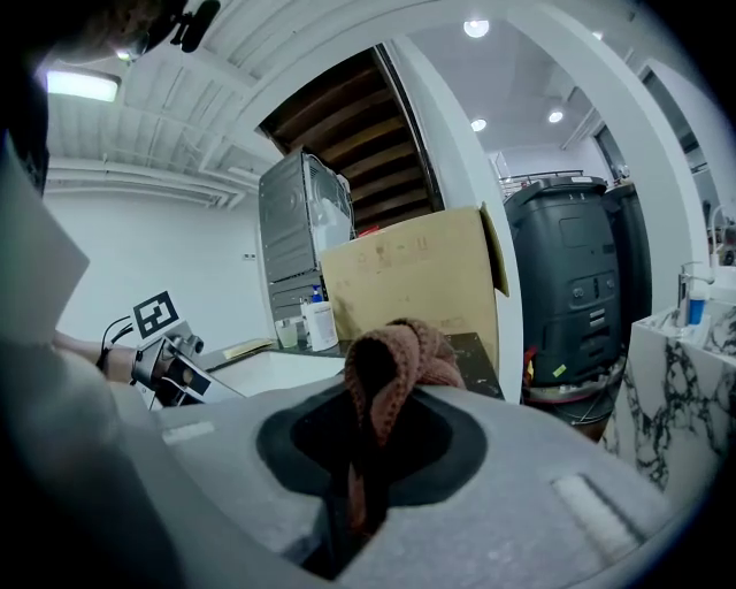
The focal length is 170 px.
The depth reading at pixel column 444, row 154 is 0.88 meters.
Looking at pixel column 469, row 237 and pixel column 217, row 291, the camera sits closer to pixel column 469, row 237.
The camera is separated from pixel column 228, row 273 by 2.04 meters.
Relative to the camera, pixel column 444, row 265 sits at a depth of 0.45 meters.
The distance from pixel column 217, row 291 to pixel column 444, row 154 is 2.84 meters.
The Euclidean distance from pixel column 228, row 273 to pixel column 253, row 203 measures 1.29 meters.
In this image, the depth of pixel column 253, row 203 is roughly 2.43 meters.
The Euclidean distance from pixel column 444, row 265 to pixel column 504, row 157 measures 5.60 meters.
